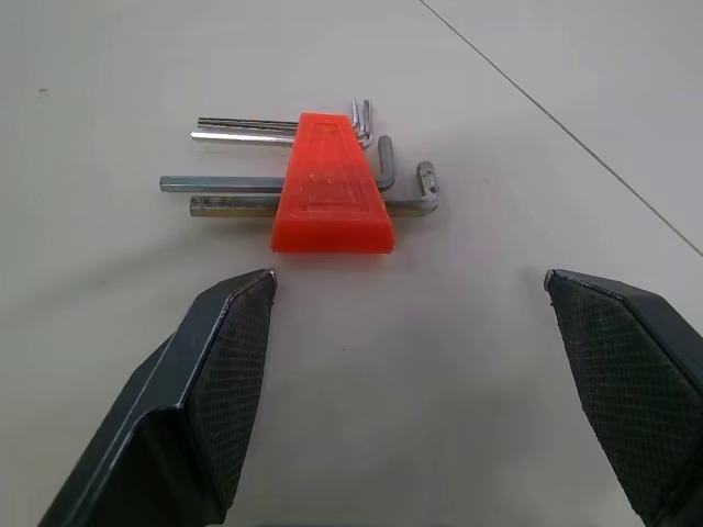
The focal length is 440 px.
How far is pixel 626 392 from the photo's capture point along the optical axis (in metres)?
0.071

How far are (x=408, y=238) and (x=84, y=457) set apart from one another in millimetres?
86

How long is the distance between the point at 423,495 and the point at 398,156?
0.300 ft

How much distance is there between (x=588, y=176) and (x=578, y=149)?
0.012m

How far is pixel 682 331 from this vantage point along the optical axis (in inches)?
2.61

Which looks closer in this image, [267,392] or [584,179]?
[267,392]

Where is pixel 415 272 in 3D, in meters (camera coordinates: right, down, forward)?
(0.018, 0.003, 0.111)

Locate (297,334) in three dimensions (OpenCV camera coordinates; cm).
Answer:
(-1.1, 1.6, 9.9)

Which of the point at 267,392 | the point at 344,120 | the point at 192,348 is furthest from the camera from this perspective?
the point at 344,120

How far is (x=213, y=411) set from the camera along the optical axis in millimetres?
64

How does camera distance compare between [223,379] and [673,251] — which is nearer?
[223,379]

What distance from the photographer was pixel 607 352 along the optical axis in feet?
0.253

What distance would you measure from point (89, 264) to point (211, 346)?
53 millimetres

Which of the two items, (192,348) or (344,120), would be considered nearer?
(192,348)

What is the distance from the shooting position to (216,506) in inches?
2.61

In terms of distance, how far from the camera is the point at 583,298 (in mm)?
86

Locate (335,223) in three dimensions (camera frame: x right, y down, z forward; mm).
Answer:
(-2, -9, 98)

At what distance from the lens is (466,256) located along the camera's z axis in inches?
4.54

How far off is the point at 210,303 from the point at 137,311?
0.104 ft

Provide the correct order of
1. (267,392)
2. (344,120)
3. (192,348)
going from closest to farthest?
(192,348), (267,392), (344,120)

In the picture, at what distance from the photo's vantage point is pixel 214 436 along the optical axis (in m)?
0.064

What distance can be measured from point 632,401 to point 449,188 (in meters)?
0.075

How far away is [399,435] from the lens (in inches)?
3.42
